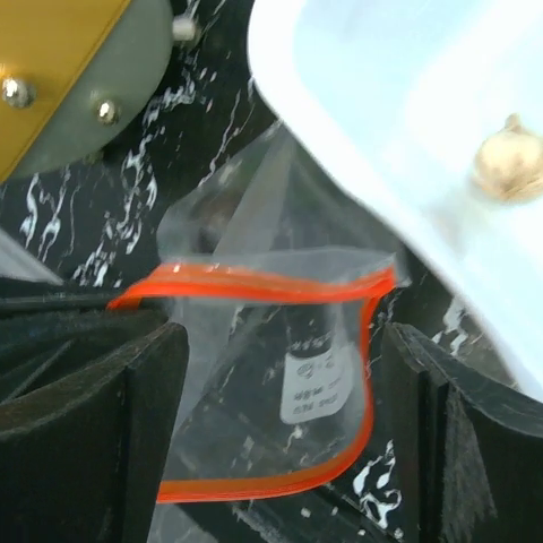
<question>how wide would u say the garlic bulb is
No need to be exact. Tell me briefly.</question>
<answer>That'd be about 4 centimetres.</answer>
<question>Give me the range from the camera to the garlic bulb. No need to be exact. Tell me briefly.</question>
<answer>The depth is 27 centimetres.</answer>
